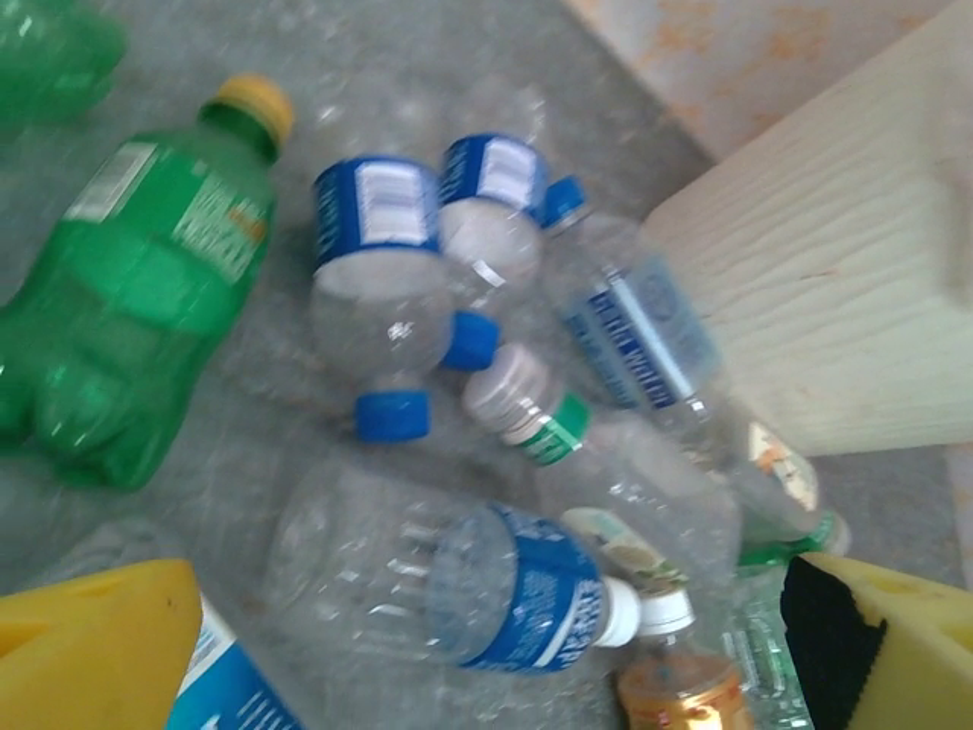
You're looking through the wrist camera. How would you move to aim straight at the yellow cap? Roughly is fine. Don't use digits. Answer: left by nine centimetres, up by six centimetres
From where this photo was taken, how far away is the yellow cap? Roughly is fine. Don't use digits. Answer: twenty-three centimetres
